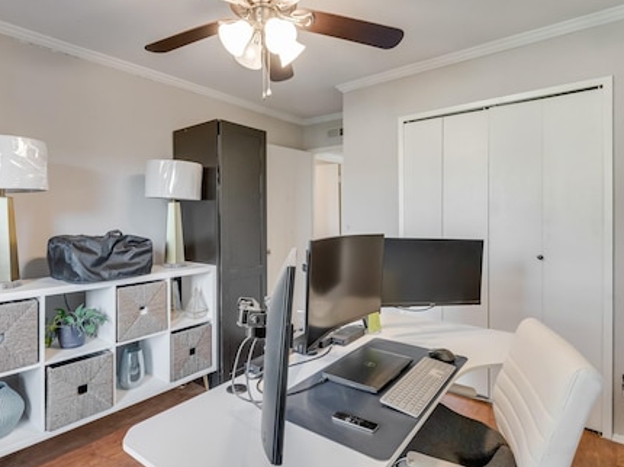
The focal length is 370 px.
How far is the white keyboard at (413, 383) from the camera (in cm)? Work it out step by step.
Opposite edges: (438, 360), (397, 411)
Real size ≈ 22.5 cm
Size in pixels = √((438 - 397)² + (411 - 360)²) = 65 px
Distance from the camera = focal length × real size / size in pixels = 370 × 22.5 / 65 = 128.1 cm
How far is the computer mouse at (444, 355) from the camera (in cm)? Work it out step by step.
Opposite edges: (429, 351), (456, 359)
Real size ≈ 11.5 cm
Size in pixels = √((456 - 429)² + (359 - 351)²) = 28 px
Distance from the camera = focal length × real size / size in pixels = 370 × 11.5 / 28 = 152.0 cm
